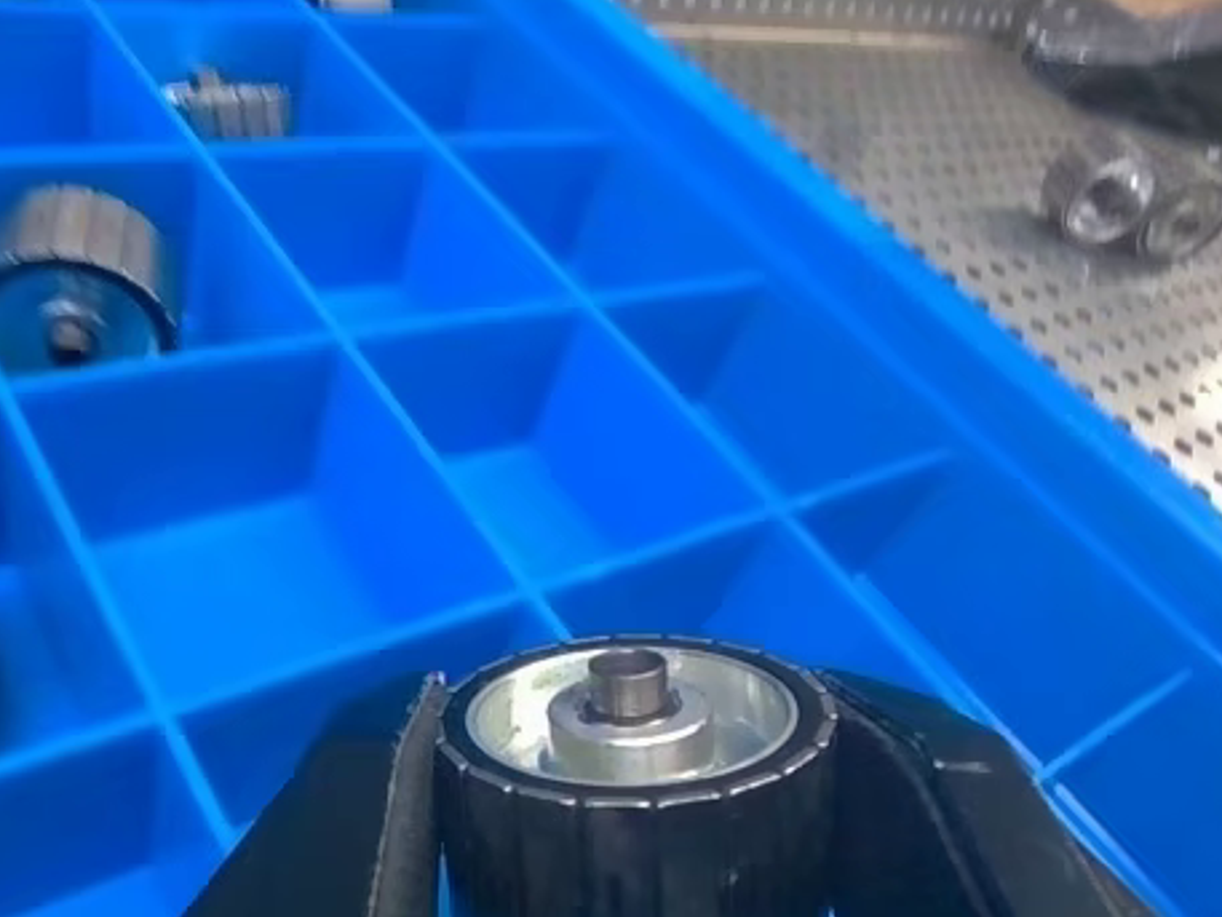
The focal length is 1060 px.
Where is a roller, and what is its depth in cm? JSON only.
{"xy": [632, 819], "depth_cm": 7.5}
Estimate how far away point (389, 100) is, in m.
0.225
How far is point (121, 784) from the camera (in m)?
0.123
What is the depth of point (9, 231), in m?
0.167
